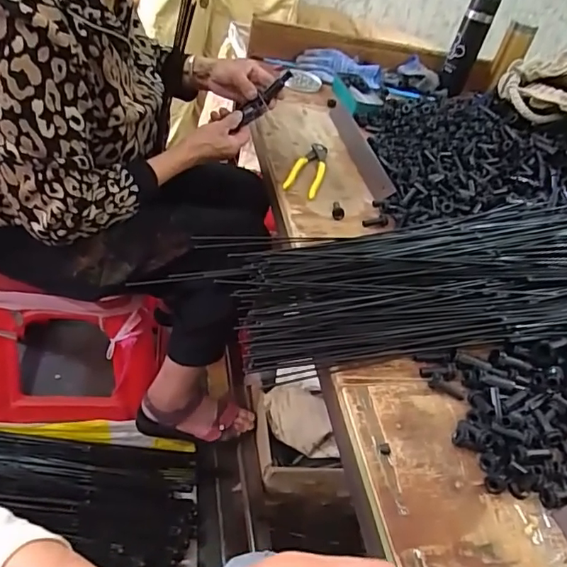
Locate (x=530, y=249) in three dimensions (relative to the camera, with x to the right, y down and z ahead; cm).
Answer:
(33.6, -4.6, 69.8)

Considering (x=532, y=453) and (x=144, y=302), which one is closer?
(x=532, y=453)

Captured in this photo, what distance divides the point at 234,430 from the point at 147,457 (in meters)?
0.24

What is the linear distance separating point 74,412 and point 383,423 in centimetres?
83.5

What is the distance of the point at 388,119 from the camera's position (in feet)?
3.28

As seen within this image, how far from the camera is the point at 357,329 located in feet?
1.94

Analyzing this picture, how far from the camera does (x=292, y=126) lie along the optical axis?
0.96m

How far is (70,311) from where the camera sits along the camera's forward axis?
957mm

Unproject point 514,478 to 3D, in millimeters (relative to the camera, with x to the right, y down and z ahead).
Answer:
(214, 181, 476)

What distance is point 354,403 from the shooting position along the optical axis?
1.705 feet

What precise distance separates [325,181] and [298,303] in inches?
11.48

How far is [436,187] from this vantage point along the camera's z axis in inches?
32.41

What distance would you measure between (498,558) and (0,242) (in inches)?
30.96

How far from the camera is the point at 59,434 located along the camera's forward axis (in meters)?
1.13

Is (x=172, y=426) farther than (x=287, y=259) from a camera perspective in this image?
Yes

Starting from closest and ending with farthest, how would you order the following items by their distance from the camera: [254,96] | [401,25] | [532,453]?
1. [532,453]
2. [254,96]
3. [401,25]

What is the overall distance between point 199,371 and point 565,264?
65.6cm

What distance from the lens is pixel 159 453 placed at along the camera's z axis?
116.8 cm

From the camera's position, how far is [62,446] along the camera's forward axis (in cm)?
111.9

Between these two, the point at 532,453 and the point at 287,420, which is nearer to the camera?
the point at 532,453

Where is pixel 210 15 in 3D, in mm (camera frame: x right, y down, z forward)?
(-278, -1012, 1939)

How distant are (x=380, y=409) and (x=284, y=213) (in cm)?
33.8

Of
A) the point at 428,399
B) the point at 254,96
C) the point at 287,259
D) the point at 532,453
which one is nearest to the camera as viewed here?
the point at 532,453
